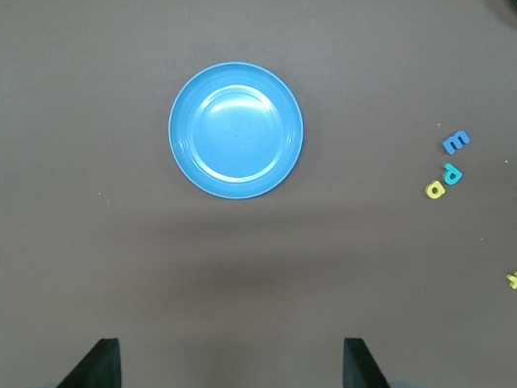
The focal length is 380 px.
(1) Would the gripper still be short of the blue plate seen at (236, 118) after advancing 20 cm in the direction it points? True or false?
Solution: True
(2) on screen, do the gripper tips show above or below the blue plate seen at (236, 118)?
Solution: Below
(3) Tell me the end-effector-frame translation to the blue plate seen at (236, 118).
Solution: Left 2.2 cm; up 15.3 cm; forward 41.6 cm
